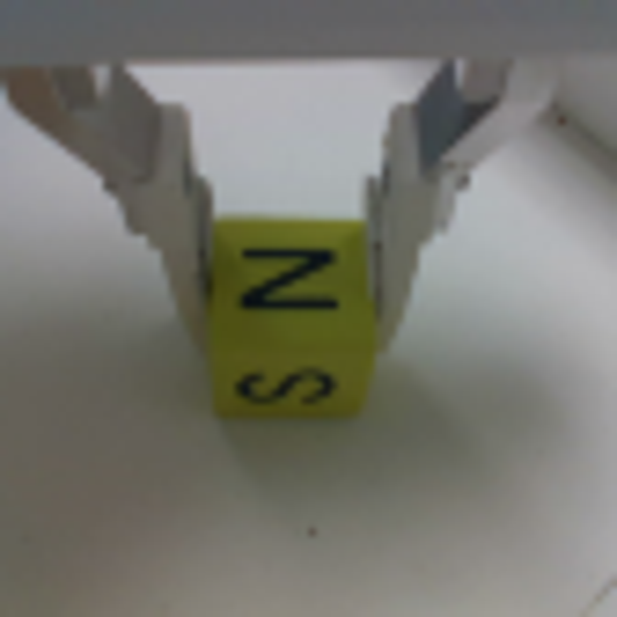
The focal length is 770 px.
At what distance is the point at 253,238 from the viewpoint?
0.606 ft

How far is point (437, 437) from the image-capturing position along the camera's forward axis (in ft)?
0.608

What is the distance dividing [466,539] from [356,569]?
0.026 m

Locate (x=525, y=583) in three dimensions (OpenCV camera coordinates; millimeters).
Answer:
(46, 60, 170)

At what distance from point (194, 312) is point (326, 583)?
6.8 centimetres

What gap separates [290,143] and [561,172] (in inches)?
3.24

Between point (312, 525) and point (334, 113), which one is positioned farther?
point (334, 113)

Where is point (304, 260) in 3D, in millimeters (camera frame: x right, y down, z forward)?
(-3, -12, 182)

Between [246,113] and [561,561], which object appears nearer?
[561,561]

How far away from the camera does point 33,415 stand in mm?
177

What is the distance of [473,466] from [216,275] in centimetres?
7.5

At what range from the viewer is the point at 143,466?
0.571 ft

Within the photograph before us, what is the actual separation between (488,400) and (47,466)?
0.105 m

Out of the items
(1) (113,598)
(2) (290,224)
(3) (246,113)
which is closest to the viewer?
(1) (113,598)

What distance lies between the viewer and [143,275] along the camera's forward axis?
0.653ft

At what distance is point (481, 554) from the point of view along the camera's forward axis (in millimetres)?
172

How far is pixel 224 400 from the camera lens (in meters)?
0.179

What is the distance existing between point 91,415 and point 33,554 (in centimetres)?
3.2

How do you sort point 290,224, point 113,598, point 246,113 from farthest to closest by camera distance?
1. point 246,113
2. point 290,224
3. point 113,598

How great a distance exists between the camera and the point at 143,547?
0.165 metres

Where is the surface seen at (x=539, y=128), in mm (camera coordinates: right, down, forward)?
(70, -57, 242)

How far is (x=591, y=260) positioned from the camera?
21.9 centimetres
